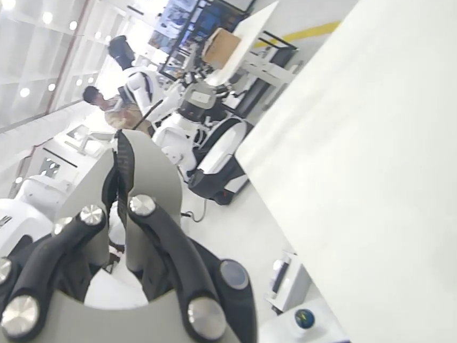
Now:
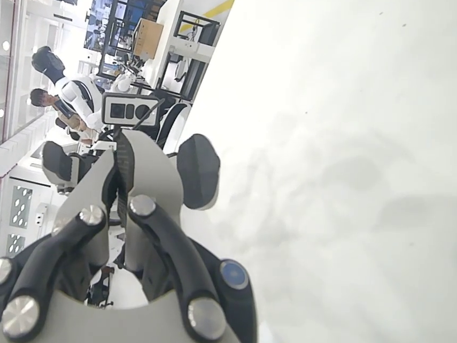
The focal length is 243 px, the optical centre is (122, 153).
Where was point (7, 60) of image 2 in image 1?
[70, 39]
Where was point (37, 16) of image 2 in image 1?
[108, 3]
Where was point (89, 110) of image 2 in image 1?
[148, 102]
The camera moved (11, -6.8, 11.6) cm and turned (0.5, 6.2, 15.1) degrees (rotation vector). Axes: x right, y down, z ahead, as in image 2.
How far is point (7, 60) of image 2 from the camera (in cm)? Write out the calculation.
In image 1: (70, 39)
Lens distortion: small
Without the rotation = (70, 39) rotated by (-0.5, -6.2, -15.1) degrees = (13, 59)
Parallax in x = 13 - 7 = 6 px, too small to triangulate
Estimated depth: about 540.4 cm
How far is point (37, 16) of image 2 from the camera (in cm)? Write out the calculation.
In image 1: (108, 3)
Lens distortion: small
Without the rotation = (108, 3) rotated by (-0.5, -6.2, -15.1) degrees = (43, 15)
Parallax in x = 43 - 37 = 6 px, too small to triangulate
Estimated depth: about 534.1 cm
